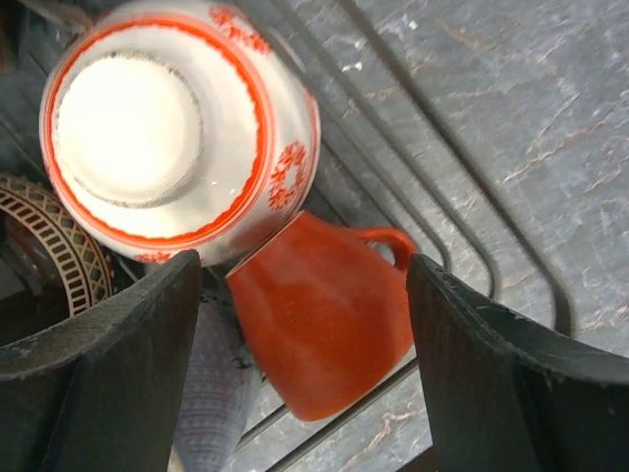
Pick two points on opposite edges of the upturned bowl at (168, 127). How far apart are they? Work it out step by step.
Actual size ≈ 9.2 cm
Edges: (77, 220), (273, 52)
Apparent size = √((273 − 77)² + (220 − 52)²) = 258 px
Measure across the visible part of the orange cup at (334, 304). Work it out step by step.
Actual size ≈ 5.8 cm
Edges: (277, 233), (388, 372)
Apparent size = √((388 − 277)² + (372 − 233)²) = 178 px
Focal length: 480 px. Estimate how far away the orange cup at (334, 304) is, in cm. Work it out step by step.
Depth = focal length × actual size / apparent size = 480 × 5.8 / 178 = 15.6 cm
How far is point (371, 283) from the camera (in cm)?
15.9
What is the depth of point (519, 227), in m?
0.234
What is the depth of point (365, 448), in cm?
24.7
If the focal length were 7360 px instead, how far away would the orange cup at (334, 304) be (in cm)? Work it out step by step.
Depth = focal length × actual size / apparent size = 7360 × 5.8 / 178 = 239.8 cm
